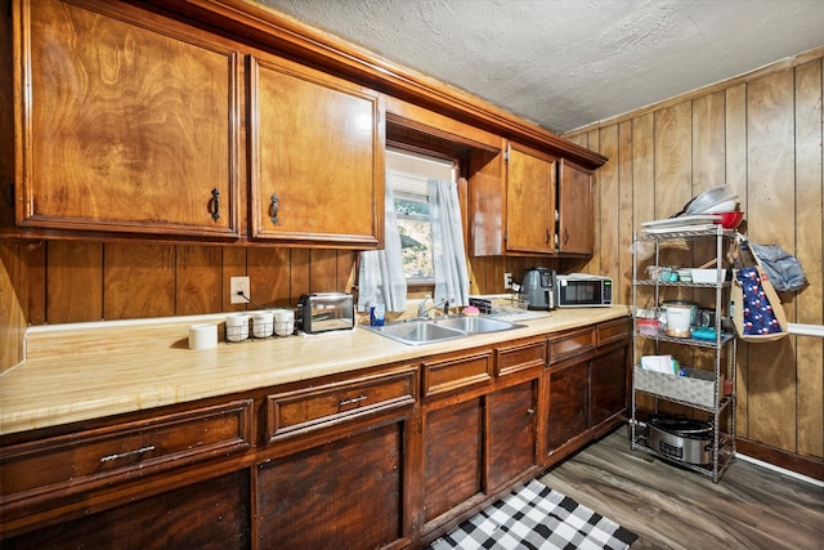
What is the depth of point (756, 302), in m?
1.963
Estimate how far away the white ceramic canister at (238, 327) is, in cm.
144.7
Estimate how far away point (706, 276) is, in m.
2.078
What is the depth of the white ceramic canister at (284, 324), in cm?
156.5
